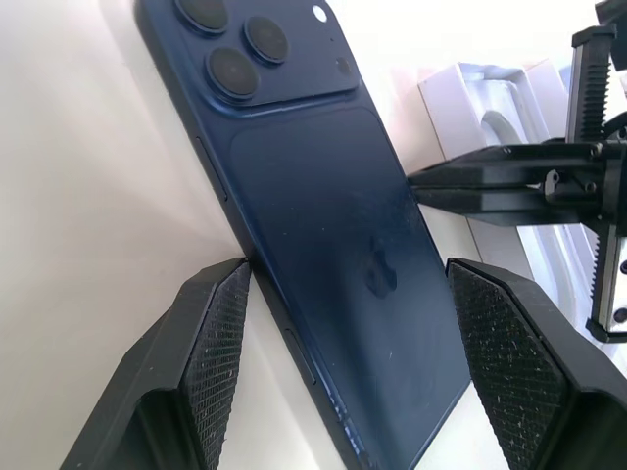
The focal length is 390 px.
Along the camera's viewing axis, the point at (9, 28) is 82 millimetres out.
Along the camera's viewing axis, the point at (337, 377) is 103 millimetres out.
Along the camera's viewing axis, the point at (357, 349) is 110 millimetres out.
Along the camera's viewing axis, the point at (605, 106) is 161 millimetres out.
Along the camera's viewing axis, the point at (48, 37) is 87 millimetres out.
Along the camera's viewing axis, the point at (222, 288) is 88 millimetres out.
